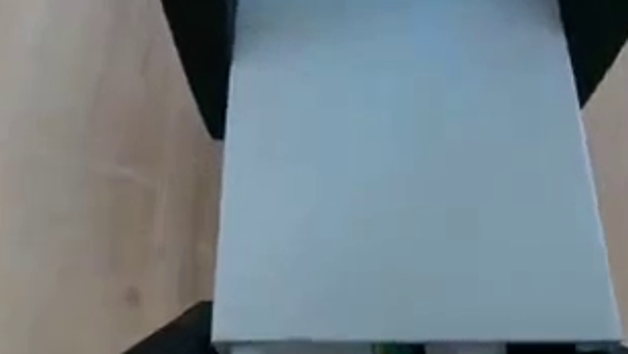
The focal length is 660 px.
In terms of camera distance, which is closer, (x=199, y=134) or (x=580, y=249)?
(x=580, y=249)

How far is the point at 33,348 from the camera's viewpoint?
0.385 ft

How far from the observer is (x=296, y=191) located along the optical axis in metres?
0.084

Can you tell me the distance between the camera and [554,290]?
7.7 centimetres

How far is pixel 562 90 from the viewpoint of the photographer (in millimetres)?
89

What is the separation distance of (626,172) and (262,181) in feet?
0.281

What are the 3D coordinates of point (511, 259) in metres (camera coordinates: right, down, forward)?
(0.024, 0.010, 0.079)

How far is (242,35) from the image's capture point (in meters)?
0.094

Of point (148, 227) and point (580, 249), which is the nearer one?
point (580, 249)

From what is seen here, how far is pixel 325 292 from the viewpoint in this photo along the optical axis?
0.256ft

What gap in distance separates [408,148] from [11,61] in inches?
3.93

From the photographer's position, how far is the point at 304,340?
7.6cm

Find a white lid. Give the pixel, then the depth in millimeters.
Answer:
(406, 154), 85 millimeters

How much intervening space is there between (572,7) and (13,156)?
0.108 meters

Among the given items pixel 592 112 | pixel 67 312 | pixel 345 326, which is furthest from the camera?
pixel 592 112

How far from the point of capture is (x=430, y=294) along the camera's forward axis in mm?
78

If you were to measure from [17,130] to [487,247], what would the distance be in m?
0.102

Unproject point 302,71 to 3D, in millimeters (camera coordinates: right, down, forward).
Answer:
(-2, -14, 91)
